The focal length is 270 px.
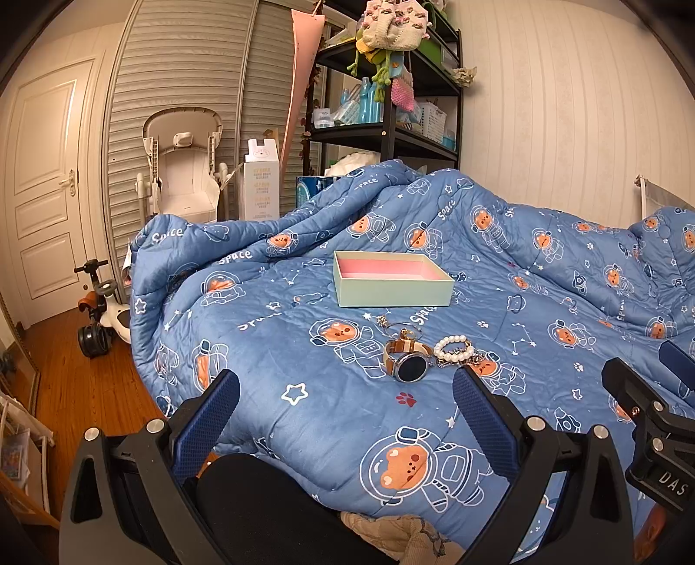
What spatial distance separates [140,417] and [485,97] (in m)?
2.353

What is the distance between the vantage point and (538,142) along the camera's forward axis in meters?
1.012

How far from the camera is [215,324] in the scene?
13.42 inches

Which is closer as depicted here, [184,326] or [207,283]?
[184,326]

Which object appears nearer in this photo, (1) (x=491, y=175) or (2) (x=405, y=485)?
(2) (x=405, y=485)

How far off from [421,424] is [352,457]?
71 millimetres

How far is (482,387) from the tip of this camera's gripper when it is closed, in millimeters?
67

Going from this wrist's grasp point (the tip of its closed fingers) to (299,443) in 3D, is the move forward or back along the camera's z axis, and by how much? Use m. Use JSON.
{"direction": "forward", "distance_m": 0.078}

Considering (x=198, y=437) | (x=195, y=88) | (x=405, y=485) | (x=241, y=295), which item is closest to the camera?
(x=198, y=437)

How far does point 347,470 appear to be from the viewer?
7.14 inches

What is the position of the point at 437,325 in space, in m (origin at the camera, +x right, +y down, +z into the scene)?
(0.140, 0.050, 0.397)

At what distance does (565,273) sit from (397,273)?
458 millimetres

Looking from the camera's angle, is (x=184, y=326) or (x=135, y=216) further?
(x=135, y=216)

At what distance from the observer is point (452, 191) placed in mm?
632

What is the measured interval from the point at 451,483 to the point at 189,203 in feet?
5.049

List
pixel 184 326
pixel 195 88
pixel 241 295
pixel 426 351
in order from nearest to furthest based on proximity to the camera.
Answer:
1. pixel 426 351
2. pixel 184 326
3. pixel 241 295
4. pixel 195 88

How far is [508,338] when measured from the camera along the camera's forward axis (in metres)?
0.372

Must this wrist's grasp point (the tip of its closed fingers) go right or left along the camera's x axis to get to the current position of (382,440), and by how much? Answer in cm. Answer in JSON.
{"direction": "right", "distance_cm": 3.0}

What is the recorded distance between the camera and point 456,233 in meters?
0.640

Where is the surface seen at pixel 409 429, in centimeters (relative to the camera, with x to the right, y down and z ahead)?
(5.6, 12.3, 21.3)

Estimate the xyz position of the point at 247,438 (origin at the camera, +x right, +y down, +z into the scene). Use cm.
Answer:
(-11.2, 16.3, 25.2)

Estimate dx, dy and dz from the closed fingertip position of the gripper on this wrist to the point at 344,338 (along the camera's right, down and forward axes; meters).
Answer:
(-0.003, 0.025, 0.212)

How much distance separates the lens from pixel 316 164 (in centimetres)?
199.9

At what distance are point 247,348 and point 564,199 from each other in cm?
159.1

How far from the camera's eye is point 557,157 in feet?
3.161

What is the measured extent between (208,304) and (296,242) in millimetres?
272

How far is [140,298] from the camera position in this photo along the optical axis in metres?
0.367
